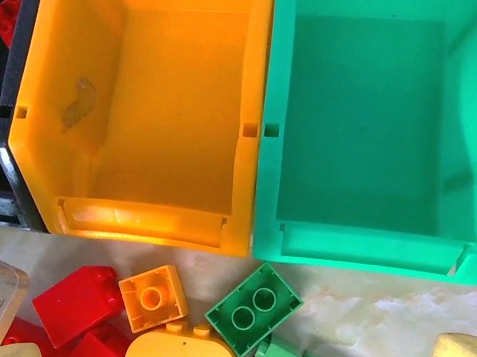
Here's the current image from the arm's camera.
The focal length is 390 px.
- Please tell me how long the green brick located at column 264, row 300 is. (Unit: cm) Return JSON.
- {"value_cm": 4.7}
- Is the green brick located at column 264, row 300's width bigger than 2 cm? Return JSON.
- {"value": true}
- Measure the width of the orange brick located at column 153, row 297 from the image. (Unit: cm) Return JSON.
- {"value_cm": 3.5}
- Please tell me whether the green brick located at column 264, row 300 or the orange bin is farther from the camera. Return JSON.
- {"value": "orange bin"}
